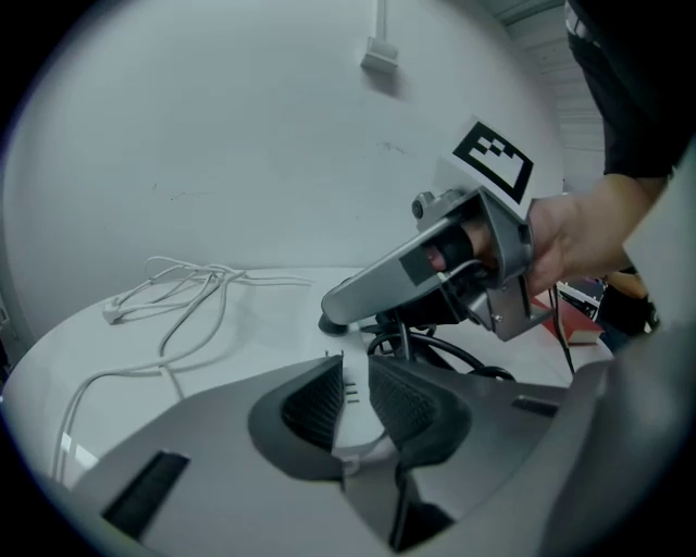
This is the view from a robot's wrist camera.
proximity winner the point at [224, 341] vs the point at [371, 203] ... The point at [224, 341].
the point at [395, 243] camera range ... 431 mm.
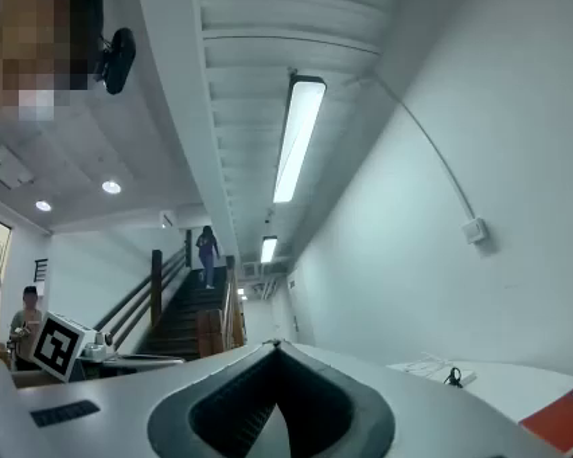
proximity winner the point at [297, 231] vs the point at [347, 184] ... The point at [347, 184].
the point at [331, 318] camera range ... 2404 mm.
